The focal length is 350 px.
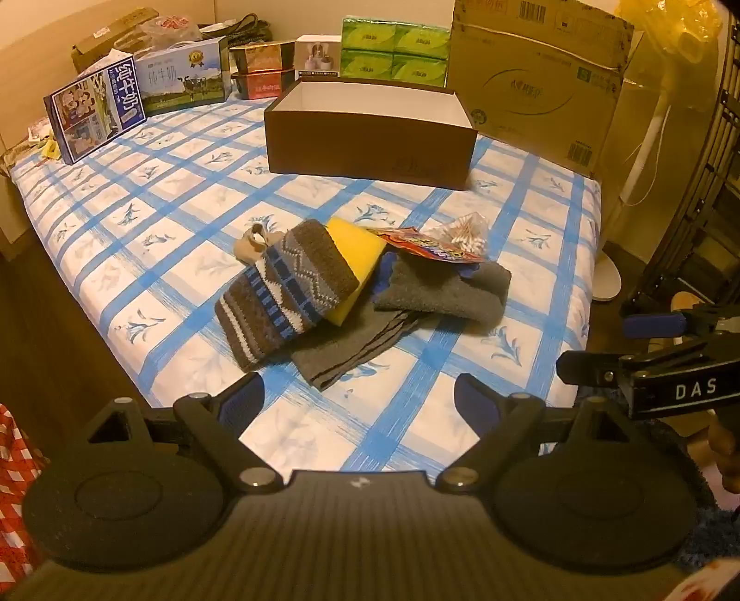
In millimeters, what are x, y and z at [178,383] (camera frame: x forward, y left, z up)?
(306, 182, -90)

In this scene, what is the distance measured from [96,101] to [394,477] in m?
1.071

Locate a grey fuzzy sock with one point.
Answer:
[444, 291]

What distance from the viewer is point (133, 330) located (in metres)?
0.341

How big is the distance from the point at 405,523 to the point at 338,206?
490mm

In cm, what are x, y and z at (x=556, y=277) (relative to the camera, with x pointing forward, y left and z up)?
(42.9, -27.6, 2.3)

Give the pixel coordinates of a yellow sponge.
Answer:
(356, 264)

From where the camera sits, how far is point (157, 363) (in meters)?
0.318

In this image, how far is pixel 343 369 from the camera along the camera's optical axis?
1.072 feet

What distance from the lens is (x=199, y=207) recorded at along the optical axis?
0.497 metres

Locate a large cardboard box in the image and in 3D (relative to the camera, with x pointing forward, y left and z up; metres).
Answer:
(541, 88), at (0.576, -0.396, 0.446)

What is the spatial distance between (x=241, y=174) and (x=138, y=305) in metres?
0.310

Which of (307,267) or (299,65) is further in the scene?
(299,65)

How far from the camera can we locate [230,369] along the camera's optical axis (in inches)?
12.70

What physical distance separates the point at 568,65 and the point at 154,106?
3.653 ft

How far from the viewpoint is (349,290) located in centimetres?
31.1

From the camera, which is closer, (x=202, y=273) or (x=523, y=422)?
(x=523, y=422)

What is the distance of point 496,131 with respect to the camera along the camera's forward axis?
2.353 ft

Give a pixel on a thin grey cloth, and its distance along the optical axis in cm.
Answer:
[352,345], 34.0 cm

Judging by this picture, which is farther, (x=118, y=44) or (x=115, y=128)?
(x=118, y=44)

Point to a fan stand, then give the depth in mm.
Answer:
(611,273), 1077 mm

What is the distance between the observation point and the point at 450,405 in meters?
0.309

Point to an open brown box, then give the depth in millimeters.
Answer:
(370,139), 505 millimeters
